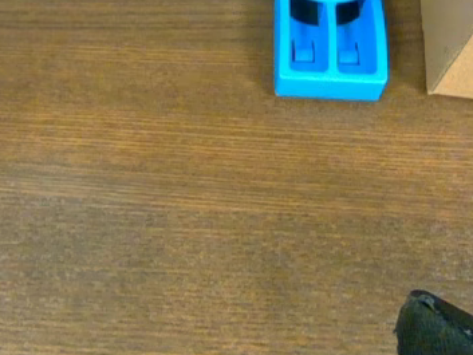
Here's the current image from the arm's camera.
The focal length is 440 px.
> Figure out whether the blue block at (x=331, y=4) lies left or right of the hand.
Right
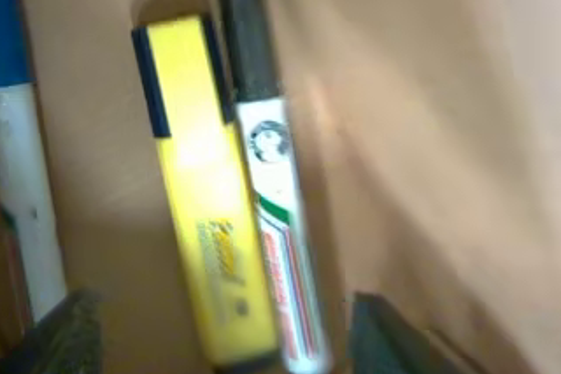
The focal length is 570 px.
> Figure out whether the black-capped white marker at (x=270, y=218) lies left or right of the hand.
Right
